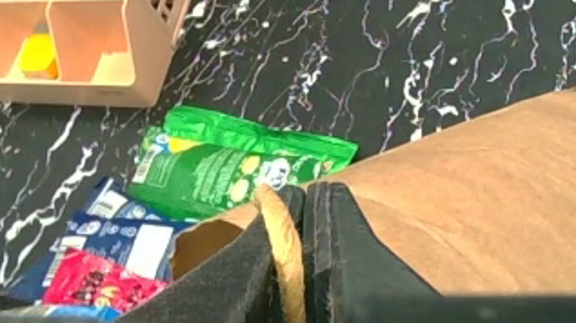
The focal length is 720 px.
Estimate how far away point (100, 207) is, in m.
0.569
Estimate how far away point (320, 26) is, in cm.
66.3
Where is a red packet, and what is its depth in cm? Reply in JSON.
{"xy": [88, 280], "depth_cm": 50.4}
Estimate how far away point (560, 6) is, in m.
0.605
